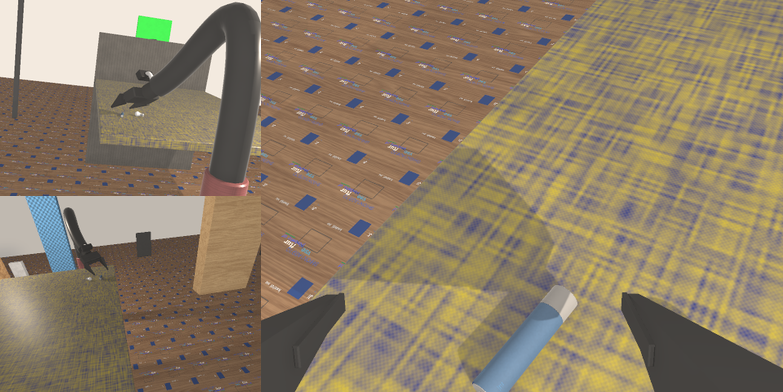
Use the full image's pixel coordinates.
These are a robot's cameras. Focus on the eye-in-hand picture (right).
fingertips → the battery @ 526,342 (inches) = 1.0
